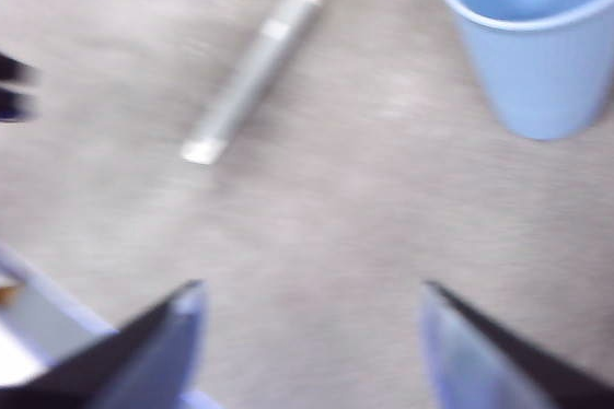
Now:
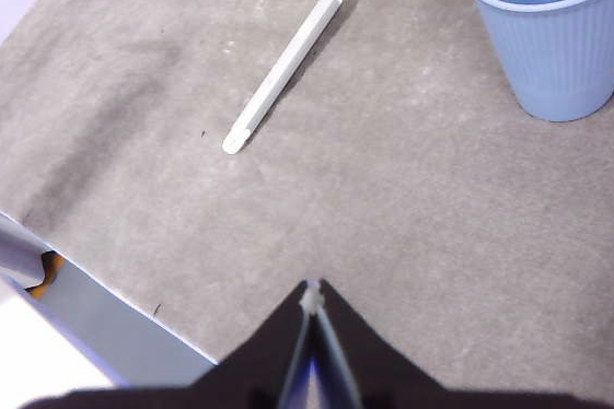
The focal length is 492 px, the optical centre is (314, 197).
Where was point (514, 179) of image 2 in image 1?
[494, 201]
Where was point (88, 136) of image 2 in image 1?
[47, 139]
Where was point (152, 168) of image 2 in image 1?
[114, 177]
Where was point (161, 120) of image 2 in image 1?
[125, 125]
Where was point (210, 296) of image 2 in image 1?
hidden
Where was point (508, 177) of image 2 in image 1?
[488, 198]
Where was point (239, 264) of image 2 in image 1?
[204, 283]
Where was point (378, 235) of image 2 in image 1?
[351, 256]
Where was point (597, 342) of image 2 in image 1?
hidden
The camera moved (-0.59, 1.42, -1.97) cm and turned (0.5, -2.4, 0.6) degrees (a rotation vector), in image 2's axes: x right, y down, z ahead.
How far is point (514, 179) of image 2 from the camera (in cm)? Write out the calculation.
In image 1: (494, 201)
Lens distortion: small
Without the rotation = (494, 201) rotated by (-0.5, 2.4, -0.6) degrees = (518, 203)
Disparity in y = 203 - 179 = 24 px
Pixels from centre = 203 - 197 = 6 px
Depth = (focal length * move down - pixels from centre * move ahead) / disparity = (492 * 1.42 - 6 * (-1.97)) / 24 = (698.64 - (-11.82)) / 24 = 710.46 / 24 = 29.6 cm
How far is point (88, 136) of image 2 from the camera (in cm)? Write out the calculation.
In image 1: (47, 139)
Lens distortion: small
Without the rotation = (47, 139) rotated by (-0.5, 2.4, -0.6) degrees = (73, 147)
Disparity in x = 73 - 88 = -15 px
Pixels from centre = 73 - 314 = -241 px
Depth = (focal length * move right - pixels from centre * move ahead) / disparity = (492 * (-0.59) - (-241) * (-1.97)) / (-15) = (-290.28 - 474.77) / (-15) = -765.05 / (-15) = 51.0 cm
